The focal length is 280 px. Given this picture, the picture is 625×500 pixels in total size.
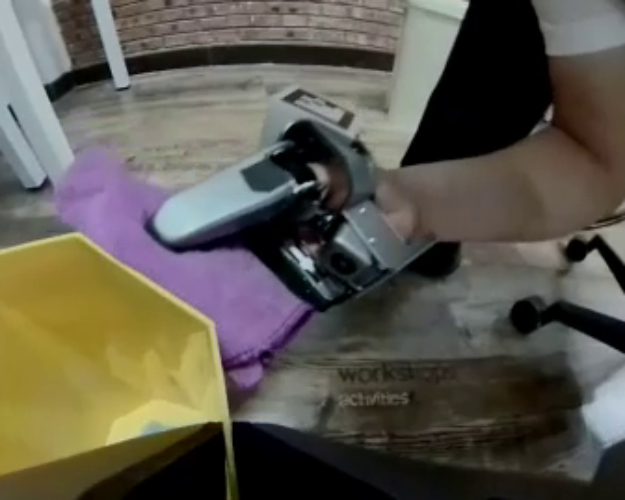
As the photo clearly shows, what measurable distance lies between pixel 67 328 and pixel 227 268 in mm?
116

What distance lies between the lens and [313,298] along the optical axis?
0.200 m

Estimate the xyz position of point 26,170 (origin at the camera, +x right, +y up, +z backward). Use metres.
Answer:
(-0.705, 0.246, -0.479)

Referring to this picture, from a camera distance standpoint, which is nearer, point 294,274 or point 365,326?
point 294,274

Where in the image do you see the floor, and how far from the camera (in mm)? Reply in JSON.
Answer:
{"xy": [449, 400], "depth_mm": 385}

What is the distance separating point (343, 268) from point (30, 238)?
676mm

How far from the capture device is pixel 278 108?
0.187m

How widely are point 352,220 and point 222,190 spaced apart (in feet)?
0.273

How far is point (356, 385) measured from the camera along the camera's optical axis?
37.2cm

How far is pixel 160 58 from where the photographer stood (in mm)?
1134

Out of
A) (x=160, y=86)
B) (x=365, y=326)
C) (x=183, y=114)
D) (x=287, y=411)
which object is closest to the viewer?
(x=287, y=411)

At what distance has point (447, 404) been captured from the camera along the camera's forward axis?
0.380 meters

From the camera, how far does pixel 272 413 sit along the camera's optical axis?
32.4 cm

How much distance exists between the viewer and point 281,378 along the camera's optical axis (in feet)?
1.174

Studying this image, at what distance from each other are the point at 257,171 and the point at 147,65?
153.4 cm

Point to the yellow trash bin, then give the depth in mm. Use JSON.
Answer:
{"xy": [4, 381], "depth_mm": 92}

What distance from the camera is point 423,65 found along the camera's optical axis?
31.91 inches

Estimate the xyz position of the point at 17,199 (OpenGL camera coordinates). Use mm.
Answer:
(-775, 177, -496)

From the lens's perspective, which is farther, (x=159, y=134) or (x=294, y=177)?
(x=159, y=134)
